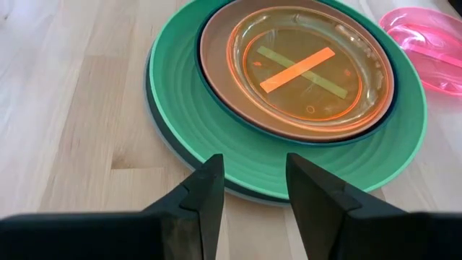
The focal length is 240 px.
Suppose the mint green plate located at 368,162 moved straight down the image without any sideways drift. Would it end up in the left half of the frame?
No.
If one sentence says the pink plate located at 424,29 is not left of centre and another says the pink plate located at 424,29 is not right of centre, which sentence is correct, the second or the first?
The first.
